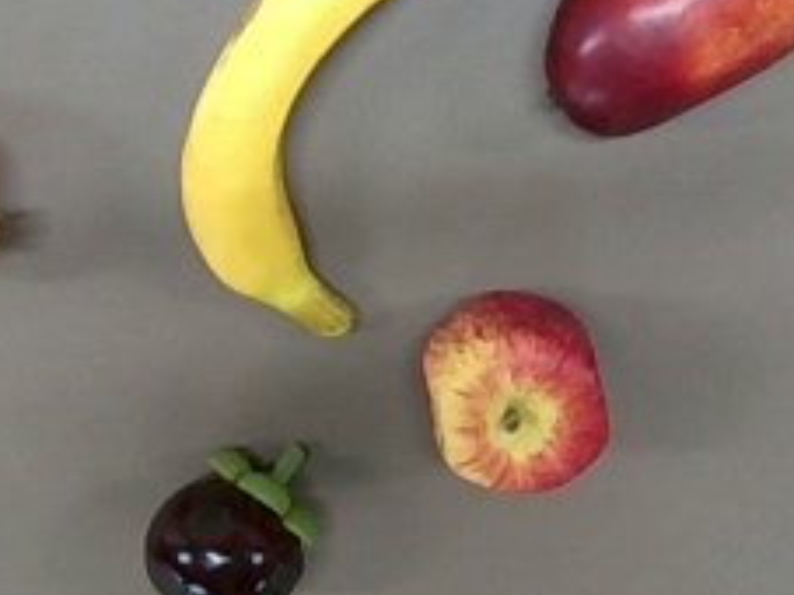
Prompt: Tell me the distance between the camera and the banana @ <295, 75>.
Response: 48.1 cm

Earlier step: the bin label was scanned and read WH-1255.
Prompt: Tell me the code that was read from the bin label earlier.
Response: The bin label read WH-1255.

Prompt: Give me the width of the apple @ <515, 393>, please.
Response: 6.1 cm

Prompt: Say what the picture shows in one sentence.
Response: Several fruits, some of them cut off by the edges of the picture, are spread out on a plain grey surface.

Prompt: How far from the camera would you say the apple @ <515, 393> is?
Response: 47.8 cm

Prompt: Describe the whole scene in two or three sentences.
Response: A yellow banana extends down from the top edge, and a red and yellow apple sits to the right of the centre. A shiny dark round fruit with green leaf-like parts and a stem is at the bottom left, and a smooth elongated red and orange fruit is at the top right. They lie apart on a plain grey surface, with a bit of another object just visible at the left edge.

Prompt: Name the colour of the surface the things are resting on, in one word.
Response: Grey

